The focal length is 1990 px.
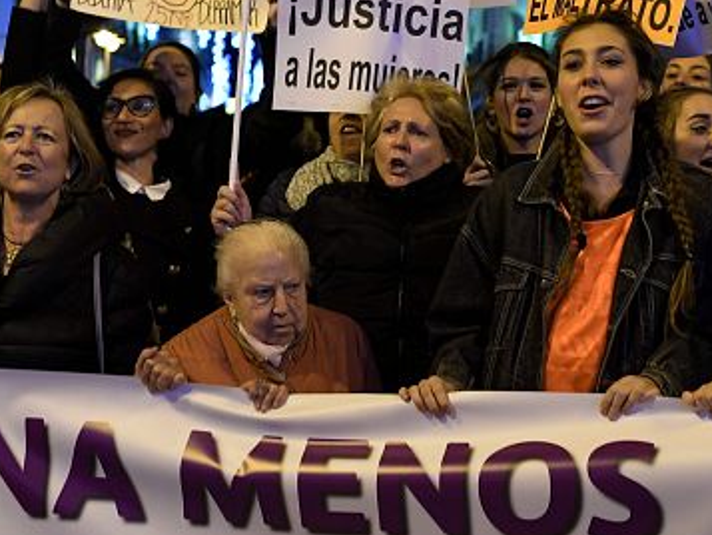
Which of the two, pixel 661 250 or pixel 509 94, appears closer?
pixel 661 250

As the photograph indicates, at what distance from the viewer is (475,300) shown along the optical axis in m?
5.12

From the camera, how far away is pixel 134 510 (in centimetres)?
480

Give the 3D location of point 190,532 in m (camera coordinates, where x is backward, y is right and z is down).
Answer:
(-4.77, -0.39, 0.63)

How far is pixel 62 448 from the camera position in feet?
15.9

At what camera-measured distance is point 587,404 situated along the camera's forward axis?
185 inches

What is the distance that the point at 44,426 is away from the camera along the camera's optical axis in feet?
16.0

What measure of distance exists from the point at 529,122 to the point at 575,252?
206 centimetres

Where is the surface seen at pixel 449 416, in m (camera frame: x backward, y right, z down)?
(-4.77, 0.22, 0.36)

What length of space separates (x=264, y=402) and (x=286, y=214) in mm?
1894

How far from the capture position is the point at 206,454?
189 inches

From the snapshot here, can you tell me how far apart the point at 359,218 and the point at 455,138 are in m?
0.41

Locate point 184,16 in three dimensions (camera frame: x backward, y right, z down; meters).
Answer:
(-7.94, -0.68, -0.99)

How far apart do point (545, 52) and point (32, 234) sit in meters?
2.51

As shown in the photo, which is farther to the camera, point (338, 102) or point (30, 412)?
point (338, 102)

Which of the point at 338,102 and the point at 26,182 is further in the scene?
the point at 338,102

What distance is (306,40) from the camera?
7384 millimetres

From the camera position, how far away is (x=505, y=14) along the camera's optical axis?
2060 inches

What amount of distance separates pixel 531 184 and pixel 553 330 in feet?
1.25

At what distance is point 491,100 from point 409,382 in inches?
63.7

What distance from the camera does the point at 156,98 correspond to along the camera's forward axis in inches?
269
